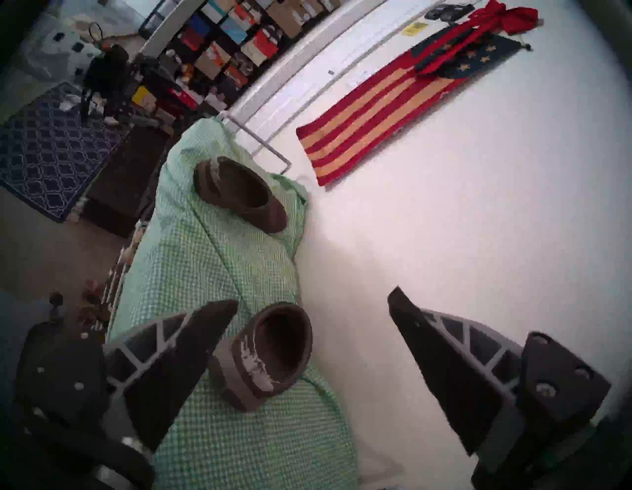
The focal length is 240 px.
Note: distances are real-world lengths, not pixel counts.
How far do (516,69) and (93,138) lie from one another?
7.455 feet

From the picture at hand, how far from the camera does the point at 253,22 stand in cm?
158.6

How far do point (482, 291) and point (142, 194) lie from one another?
5.504ft

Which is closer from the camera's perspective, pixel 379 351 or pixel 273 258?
pixel 379 351

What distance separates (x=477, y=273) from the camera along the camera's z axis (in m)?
0.38

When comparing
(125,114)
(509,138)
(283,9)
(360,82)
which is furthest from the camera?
(283,9)

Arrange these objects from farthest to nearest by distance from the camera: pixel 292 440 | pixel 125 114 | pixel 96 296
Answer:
pixel 96 296, pixel 125 114, pixel 292 440

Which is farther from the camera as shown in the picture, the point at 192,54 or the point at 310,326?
the point at 192,54

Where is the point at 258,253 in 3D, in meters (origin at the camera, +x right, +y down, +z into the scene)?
(-0.112, 0.026, 0.490)

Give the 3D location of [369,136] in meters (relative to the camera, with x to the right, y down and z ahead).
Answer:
(0.167, -0.306, 0.688)

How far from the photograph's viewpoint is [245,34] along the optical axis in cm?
164.1

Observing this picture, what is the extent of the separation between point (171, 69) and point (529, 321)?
2499 mm

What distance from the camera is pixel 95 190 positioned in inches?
42.91

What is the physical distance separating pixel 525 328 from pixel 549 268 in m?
0.10

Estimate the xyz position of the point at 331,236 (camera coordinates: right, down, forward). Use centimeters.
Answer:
(5.0, -1.1, 62.0)

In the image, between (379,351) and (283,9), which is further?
(283,9)

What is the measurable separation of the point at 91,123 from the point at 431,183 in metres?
2.22

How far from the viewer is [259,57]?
5.880 feet

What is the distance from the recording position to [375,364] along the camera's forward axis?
0.42 metres

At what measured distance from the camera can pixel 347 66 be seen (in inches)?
38.16

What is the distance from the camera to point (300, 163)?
87.1 cm

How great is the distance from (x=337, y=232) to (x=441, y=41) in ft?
2.25

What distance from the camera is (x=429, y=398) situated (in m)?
0.34
